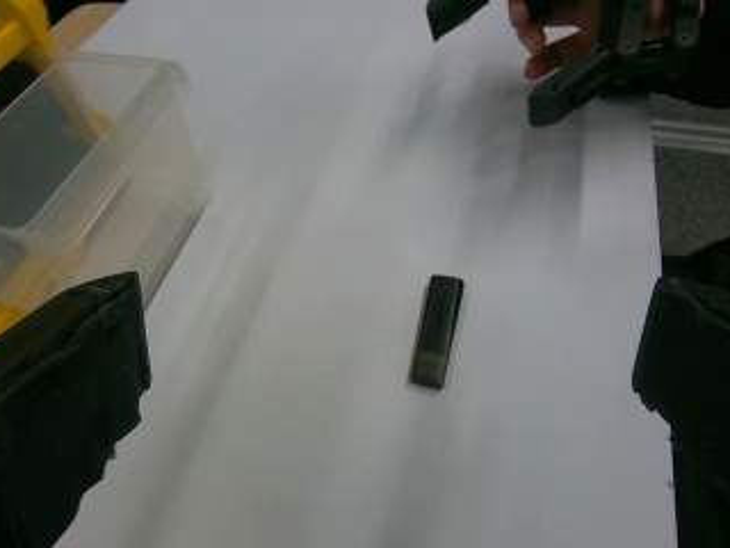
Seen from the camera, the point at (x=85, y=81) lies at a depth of 263 millimeters.
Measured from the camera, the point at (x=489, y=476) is 218 millimeters away.
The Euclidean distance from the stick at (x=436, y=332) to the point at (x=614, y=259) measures 111 millimeters.
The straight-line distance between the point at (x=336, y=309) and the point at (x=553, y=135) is 192 millimeters.
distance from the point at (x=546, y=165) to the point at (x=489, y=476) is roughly 198 millimeters
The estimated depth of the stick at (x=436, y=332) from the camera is 252 millimeters.
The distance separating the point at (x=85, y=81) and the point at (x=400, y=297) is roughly 209 millimeters.
